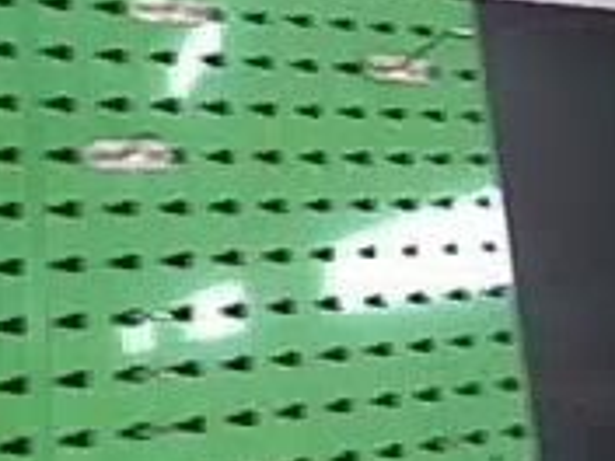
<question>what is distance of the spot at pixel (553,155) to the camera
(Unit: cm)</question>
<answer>97.1 centimetres.</answer>
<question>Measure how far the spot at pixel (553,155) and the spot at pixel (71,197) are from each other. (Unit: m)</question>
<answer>0.609 metres.</answer>
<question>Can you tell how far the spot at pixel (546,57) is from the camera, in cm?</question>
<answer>99.5 centimetres.</answer>
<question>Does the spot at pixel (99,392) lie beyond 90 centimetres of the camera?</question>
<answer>No.</answer>
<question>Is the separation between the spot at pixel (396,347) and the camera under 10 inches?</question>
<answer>No.</answer>
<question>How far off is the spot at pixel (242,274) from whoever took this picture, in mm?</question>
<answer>717 millimetres.</answer>
